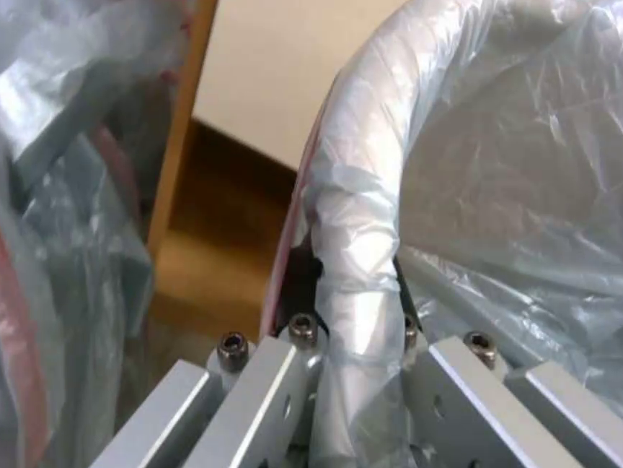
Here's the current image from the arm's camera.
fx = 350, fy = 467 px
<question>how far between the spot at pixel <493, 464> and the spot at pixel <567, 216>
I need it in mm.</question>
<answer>140 mm</answer>
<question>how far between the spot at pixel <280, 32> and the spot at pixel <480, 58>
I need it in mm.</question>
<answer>130 mm</answer>
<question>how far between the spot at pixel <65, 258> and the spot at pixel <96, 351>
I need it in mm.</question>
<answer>69 mm</answer>
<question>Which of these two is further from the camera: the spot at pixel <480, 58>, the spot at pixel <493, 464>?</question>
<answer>That would be the spot at pixel <480, 58>.</answer>
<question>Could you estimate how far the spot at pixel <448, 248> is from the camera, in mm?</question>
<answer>194 mm from the camera.</answer>
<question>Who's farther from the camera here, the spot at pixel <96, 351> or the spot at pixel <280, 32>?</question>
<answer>The spot at pixel <96, 351> is the farther one.</answer>
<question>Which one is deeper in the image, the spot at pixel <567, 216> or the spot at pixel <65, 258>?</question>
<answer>That's the spot at pixel <65, 258>.</answer>
